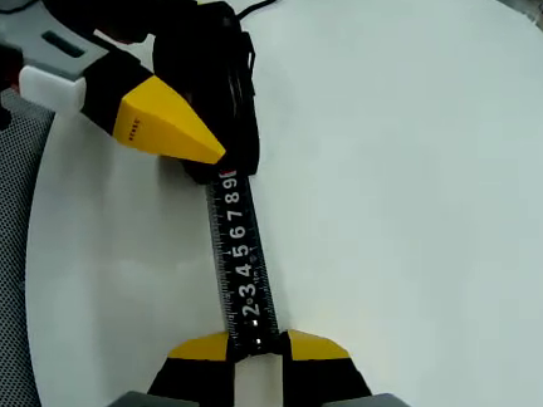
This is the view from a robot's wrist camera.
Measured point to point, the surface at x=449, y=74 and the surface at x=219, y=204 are twenty-five centimetres apart.
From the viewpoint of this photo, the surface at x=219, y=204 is thirteen centimetres away.
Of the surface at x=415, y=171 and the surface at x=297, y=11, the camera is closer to the surface at x=415, y=171.
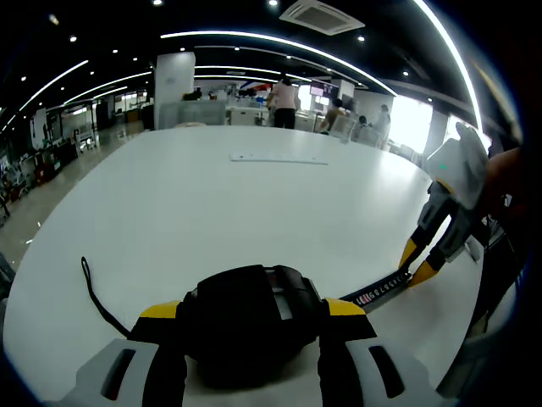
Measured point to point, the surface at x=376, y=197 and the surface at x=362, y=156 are fifty-one centimetres apart.
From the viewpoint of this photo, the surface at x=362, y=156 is seventy-six centimetres away.
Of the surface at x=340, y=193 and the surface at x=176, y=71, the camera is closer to the surface at x=340, y=193.
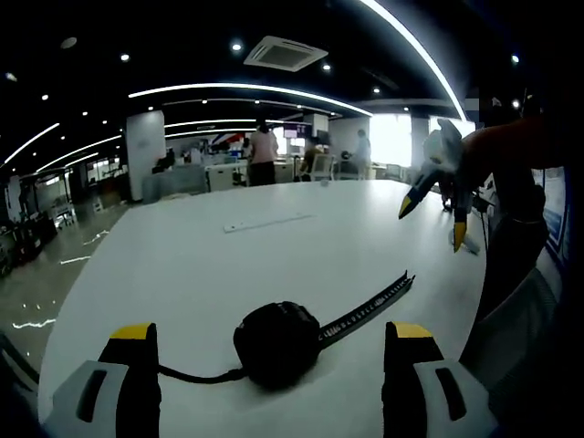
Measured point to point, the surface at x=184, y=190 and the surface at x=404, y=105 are five hundred thirty-five centimetres apart.
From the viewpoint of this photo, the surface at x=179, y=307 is twenty-six centimetres away.
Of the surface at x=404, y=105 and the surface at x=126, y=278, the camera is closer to the surface at x=126, y=278.
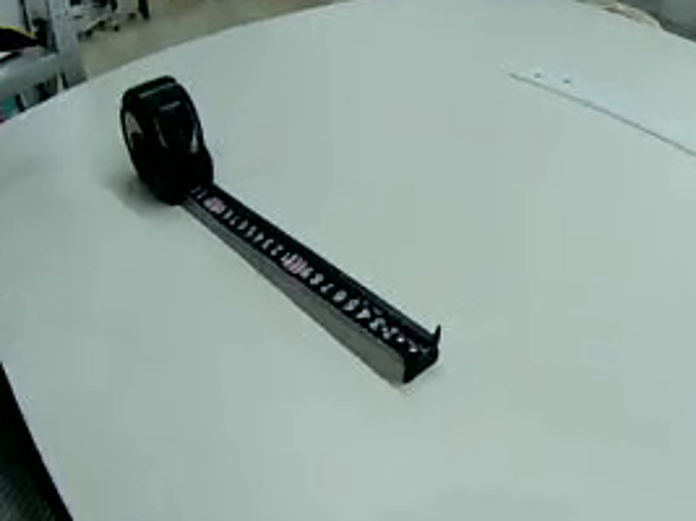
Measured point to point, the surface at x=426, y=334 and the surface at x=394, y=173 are nineteen centimetres apart.
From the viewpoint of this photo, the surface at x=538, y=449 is twenty-three centimetres away.
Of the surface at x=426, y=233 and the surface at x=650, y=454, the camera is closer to the surface at x=650, y=454.
